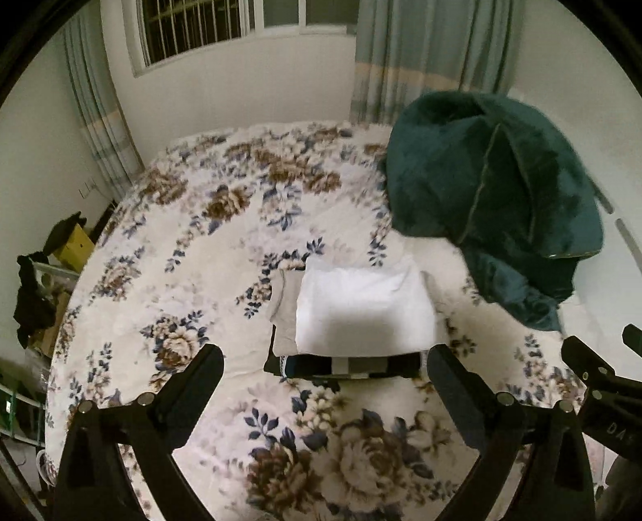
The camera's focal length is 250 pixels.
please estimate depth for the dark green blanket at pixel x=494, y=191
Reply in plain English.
Measured from the camera, the dark green blanket at pixel x=494, y=191 is 54.5 cm away.

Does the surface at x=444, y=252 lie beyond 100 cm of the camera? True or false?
false

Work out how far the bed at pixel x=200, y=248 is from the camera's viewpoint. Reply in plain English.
The camera sees the bed at pixel x=200, y=248 at a depth of 62.3 cm.

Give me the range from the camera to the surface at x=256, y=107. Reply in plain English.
By my estimate, the surface at x=256, y=107 is 117.3 cm from the camera.

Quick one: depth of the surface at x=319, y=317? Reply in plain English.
From the lens, the surface at x=319, y=317 is about 36.2 cm away.

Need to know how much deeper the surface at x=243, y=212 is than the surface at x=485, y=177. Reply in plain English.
Relative to the surface at x=485, y=177, the surface at x=243, y=212 is further back by 15.2 cm.

